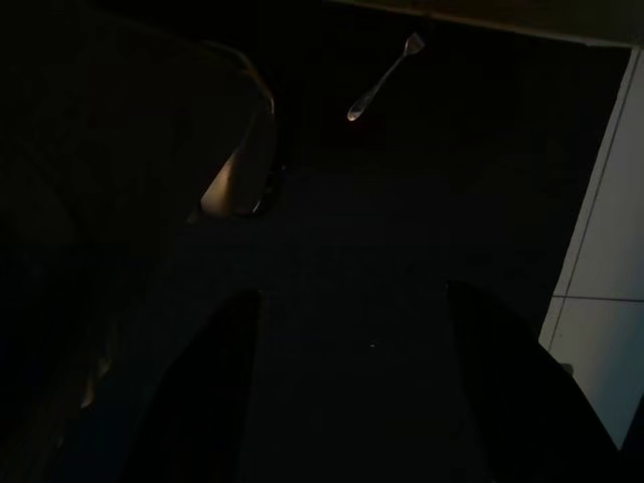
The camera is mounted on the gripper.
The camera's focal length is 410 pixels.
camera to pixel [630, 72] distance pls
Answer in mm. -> 601 millimetres.
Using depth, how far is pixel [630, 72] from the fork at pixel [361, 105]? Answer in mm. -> 399 millimetres.
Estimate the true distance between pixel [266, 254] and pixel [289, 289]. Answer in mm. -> 69 millimetres.
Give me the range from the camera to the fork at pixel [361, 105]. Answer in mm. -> 595 millimetres.
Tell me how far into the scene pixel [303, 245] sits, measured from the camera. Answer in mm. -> 644 millimetres.
